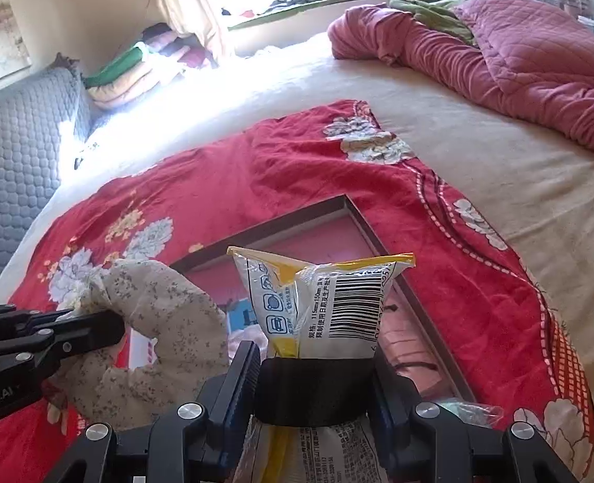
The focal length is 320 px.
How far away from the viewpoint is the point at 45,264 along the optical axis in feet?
1.851

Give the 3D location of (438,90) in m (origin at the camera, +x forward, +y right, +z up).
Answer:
(0.626, 0.318, 0.353)

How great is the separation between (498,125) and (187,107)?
105.3cm

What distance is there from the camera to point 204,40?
7.069 feet

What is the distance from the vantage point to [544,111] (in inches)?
15.31

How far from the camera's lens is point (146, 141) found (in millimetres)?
948

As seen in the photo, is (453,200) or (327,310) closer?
(327,310)

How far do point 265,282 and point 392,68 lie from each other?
0.924m

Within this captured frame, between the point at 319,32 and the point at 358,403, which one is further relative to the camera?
the point at 319,32

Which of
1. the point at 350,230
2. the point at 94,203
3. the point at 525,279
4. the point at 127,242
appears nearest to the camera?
the point at 525,279

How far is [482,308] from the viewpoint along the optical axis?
9.37 inches

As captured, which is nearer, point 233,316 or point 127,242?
point 233,316

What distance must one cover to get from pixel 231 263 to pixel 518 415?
12.79 inches

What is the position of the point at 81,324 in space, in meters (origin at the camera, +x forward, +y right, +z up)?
(0.131, -0.109, -0.039)

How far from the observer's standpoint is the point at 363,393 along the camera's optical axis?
85 millimetres

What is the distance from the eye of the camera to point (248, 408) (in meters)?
0.087

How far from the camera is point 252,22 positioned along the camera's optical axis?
2364 millimetres

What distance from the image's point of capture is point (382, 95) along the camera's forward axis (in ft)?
2.166

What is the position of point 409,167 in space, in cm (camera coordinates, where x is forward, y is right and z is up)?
(42.0, 15.5, 10.5)

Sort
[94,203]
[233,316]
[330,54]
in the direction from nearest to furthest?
[233,316] → [94,203] → [330,54]

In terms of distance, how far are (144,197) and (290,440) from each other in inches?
24.64

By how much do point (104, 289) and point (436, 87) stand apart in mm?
755

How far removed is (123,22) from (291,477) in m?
3.118
